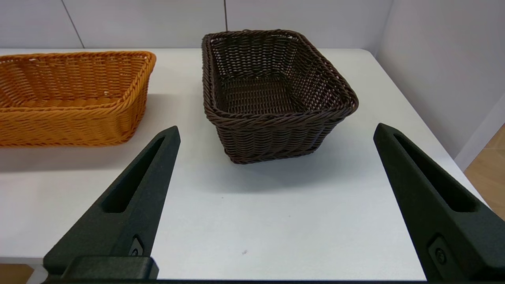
To centre the orange basket at (74, 94) in a zoomed-in view, which direction should the view window pan, right or left?
1) left
2) right
1
If only the left half of the picture were kept, would the orange basket at (74, 94) be cropped out?
1) yes
2) no
2
